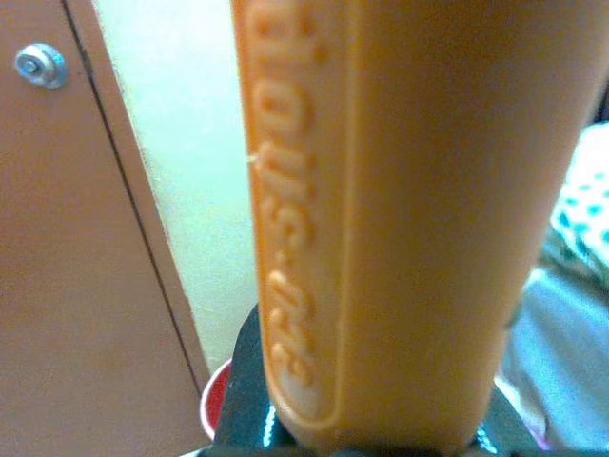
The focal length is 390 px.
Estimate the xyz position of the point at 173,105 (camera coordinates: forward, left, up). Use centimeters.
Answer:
(62.1, 21.7, 19.8)

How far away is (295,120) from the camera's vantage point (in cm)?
4.9

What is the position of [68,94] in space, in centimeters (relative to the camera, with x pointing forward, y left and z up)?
(56.5, 35.4, 19.6)

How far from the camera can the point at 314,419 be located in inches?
2.58

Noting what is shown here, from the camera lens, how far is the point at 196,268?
2.503 feet

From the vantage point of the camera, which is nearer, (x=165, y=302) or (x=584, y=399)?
(x=584, y=399)

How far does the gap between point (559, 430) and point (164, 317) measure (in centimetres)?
68.5

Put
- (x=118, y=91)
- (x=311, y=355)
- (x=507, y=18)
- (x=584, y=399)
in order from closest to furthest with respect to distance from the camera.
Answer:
1. (x=507, y=18)
2. (x=311, y=355)
3. (x=584, y=399)
4. (x=118, y=91)

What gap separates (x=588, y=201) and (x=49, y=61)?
28.40 inches

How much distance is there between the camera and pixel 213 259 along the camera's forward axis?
76.7 cm

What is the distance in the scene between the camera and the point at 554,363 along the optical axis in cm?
47.6

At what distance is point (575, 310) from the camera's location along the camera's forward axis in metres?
0.44

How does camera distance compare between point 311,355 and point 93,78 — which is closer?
point 311,355

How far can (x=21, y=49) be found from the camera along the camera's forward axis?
20.65 inches

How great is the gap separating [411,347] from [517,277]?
0.69 inches

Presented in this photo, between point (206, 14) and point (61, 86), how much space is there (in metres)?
0.24

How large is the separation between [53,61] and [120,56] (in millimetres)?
87

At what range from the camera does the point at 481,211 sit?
0.155ft

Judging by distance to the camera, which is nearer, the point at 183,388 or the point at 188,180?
the point at 188,180

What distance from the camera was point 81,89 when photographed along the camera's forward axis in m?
0.57

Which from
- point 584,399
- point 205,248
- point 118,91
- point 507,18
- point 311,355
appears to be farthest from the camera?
point 205,248

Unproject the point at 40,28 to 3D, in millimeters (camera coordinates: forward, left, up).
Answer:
(523, 364, 272)
